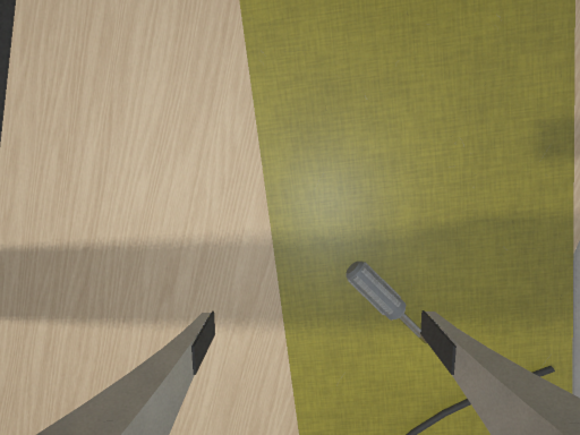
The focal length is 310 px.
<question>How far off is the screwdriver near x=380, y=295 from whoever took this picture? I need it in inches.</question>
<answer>10.8 inches</answer>
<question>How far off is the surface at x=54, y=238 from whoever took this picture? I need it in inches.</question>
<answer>12.0 inches</answer>
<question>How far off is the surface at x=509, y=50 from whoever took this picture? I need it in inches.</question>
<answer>10.2 inches</answer>
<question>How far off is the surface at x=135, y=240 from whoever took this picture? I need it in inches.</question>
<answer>11.9 inches</answer>
